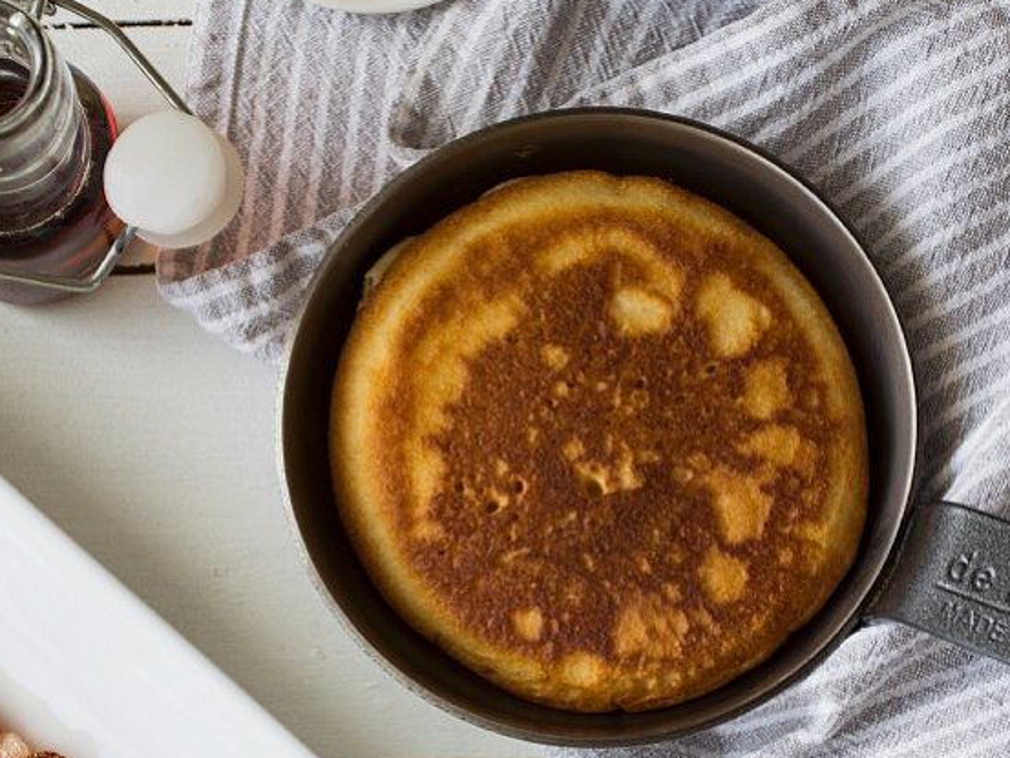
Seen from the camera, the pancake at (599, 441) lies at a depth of 428 mm.
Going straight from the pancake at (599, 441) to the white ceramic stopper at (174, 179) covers 95 mm.
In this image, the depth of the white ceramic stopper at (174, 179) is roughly 440 mm.
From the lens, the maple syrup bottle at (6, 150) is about 435 mm away.
